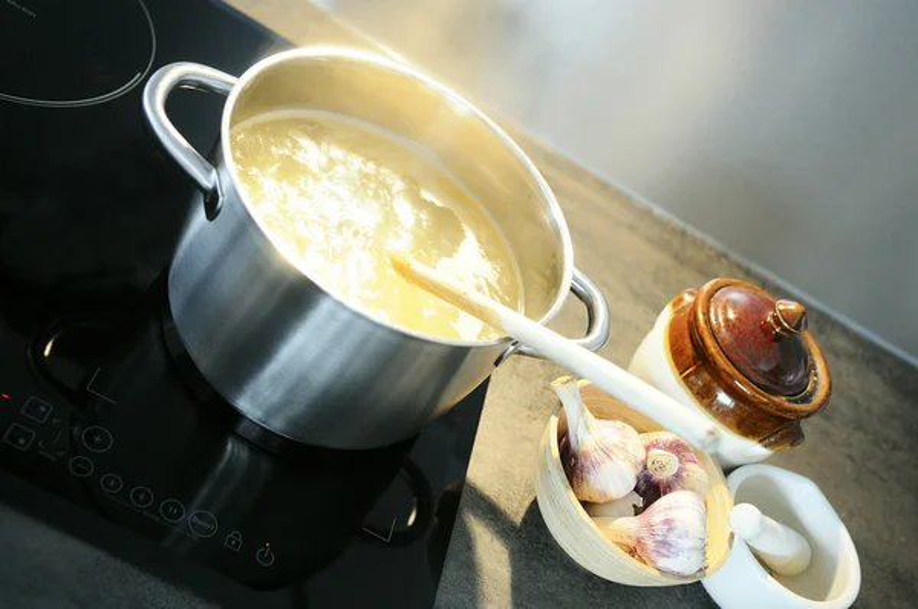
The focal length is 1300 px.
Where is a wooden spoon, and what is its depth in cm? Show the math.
Position in the image: (566, 354)
Opposite edges: (389, 256), (719, 439)
Size in the image = √((719 - 389)² + (439 - 256)²) = 377 px
True size ≈ 21.3 cm
Depth = focal length · true size / size in the image = 1300 · 21.3 / 377 = 73.4 cm
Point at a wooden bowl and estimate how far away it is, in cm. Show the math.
Position in the image: (585, 527)
Opposite edges: (539, 450), (716, 569)
Size in the image = √((716 - 539)² + (569 - 450)²) = 213 px
True size ≈ 14.1 cm
Depth = focal length · true size / size in the image = 1300 · 14.1 / 213 = 86.1 cm
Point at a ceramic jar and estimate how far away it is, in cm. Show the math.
Position in the image: (738, 366)
Opposite edges: (664, 309), (807, 416)
Size in the image = √((807 - 664)² + (416 - 309)²) = 179 px
True size ≈ 12.8 cm
Depth = focal length · true size / size in the image = 1300 · 12.8 / 179 = 93.0 cm
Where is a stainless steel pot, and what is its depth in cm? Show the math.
Position in the image: (291, 311)
Opposite edges: (144, 109), (493, 366)
Size in the image = √((493 - 144)² + (366 - 109)²) = 433 px
True size ≈ 26.4 cm
Depth = focal length · true size / size in the image = 1300 · 26.4 / 433 = 79.3 cm
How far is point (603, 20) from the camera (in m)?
1.15
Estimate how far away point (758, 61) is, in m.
1.14
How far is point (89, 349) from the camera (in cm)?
80.6
